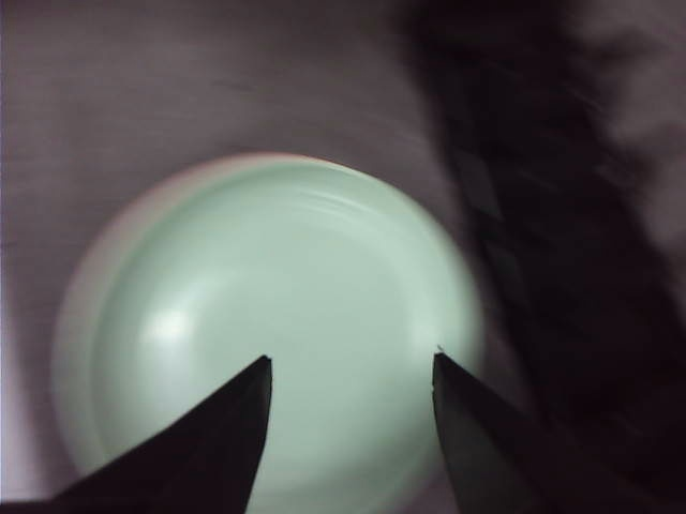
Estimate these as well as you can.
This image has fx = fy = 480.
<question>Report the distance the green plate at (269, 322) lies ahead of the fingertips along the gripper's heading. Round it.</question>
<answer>That'd be 14 cm.</answer>
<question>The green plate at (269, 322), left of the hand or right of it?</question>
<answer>Going by the photo, left.</answer>
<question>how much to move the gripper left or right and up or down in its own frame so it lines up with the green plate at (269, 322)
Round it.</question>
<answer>The gripper should go 5 cm to the left and 7 cm down.</answer>
